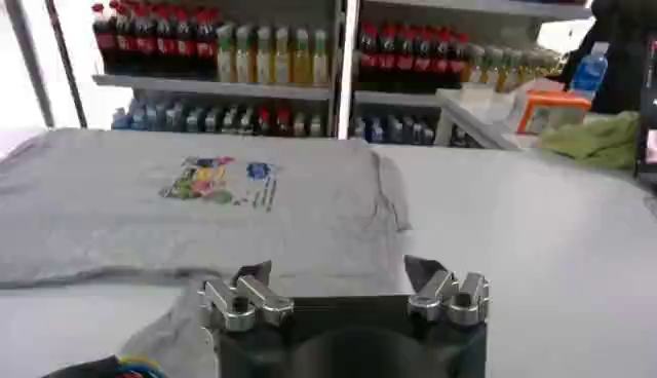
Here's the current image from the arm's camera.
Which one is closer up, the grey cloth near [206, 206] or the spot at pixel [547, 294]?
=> spot at pixel [547, 294]
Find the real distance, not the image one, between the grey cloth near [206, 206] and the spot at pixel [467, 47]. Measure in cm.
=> 127.8
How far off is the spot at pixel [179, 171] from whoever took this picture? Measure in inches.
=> 19.7
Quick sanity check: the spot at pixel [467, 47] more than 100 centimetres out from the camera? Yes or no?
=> yes
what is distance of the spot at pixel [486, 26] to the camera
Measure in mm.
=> 1579
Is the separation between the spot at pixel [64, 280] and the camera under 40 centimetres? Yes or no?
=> yes
